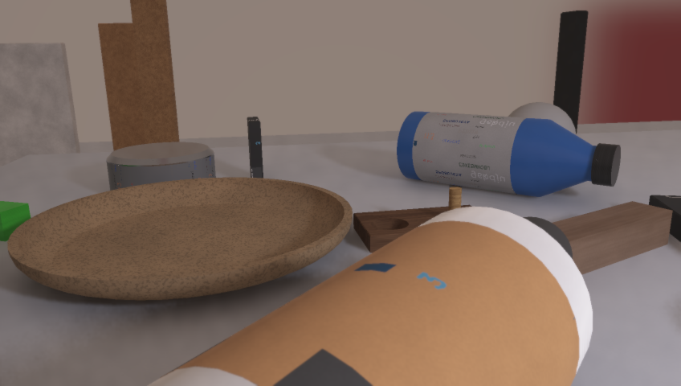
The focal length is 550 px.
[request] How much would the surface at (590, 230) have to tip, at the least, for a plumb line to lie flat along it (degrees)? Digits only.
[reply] 89
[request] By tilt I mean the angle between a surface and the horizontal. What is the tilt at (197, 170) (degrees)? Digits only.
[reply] 90
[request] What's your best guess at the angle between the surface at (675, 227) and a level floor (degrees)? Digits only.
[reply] 90
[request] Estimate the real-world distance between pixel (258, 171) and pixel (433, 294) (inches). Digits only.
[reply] 14.5
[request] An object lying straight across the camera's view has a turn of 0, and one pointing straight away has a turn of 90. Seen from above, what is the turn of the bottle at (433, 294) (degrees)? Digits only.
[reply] 55
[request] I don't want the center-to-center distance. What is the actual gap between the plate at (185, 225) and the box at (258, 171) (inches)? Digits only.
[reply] 2.1
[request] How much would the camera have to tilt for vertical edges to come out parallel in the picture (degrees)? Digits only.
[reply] 15
